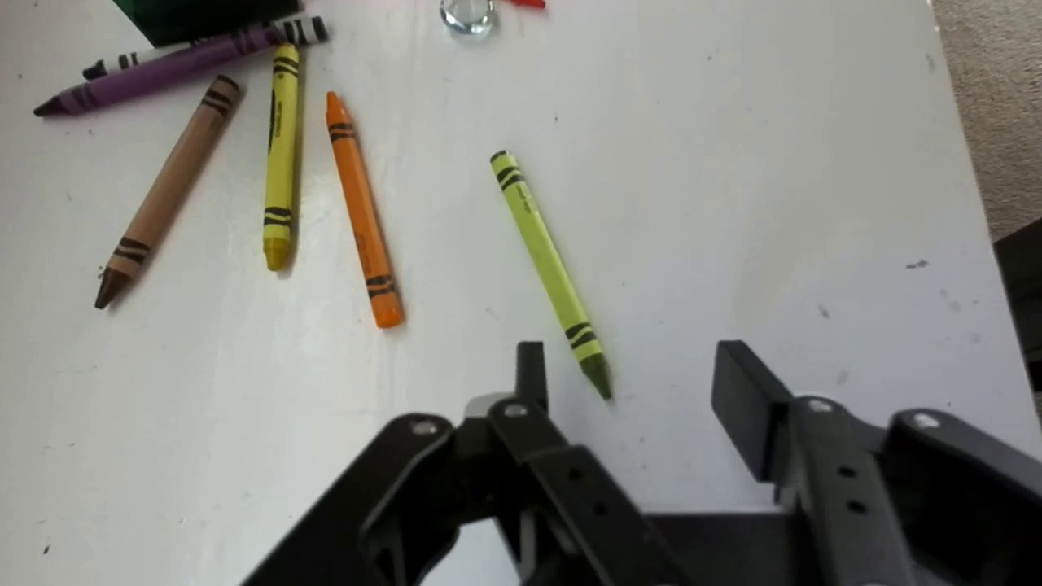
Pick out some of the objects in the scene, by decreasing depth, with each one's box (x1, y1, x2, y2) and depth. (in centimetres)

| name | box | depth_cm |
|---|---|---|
| purple crayon | [33, 24, 285, 117] | 21.8 |
| brown crayon | [94, 76, 240, 308] | 21.2 |
| yellow crayon | [263, 44, 300, 271] | 20.6 |
| lime green crayon | [491, 151, 612, 400] | 19.3 |
| orange crayon | [326, 92, 404, 328] | 19.3 |

